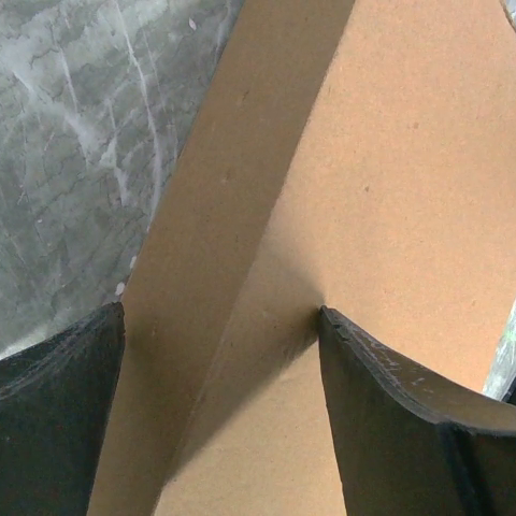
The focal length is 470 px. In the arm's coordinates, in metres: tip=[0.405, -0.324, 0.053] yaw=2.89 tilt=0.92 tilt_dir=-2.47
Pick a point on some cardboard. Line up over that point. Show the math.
Cardboard: pixel (361, 187)
Where the gripper would land: (219, 315)
Offset right in the picture ≈ 0.036 m
Offset up in the picture ≈ 0.040 m
Picture right, in the arm's axes = (cos(yaw), sin(yaw)) = (cos(2.89), sin(2.89)) = (-0.969, 0.249)
Picture up, in the arm's axes = (-sin(yaw), cos(yaw)) = (-0.249, -0.969)
Move = offset right × picture right + offset up × picture up = 0.036 × (-0.969, 0.249) + 0.040 × (-0.249, -0.969) = (-0.045, -0.030) m
Target = tip + move = (0.405, -0.324) + (-0.045, -0.030) = (0.360, -0.354) m
Length of the move = √((-0.045)² + (-0.030)²) = 0.054 m
Lined up before moving (within 0.02 m)? 0.054 ≥ 0.02, so no
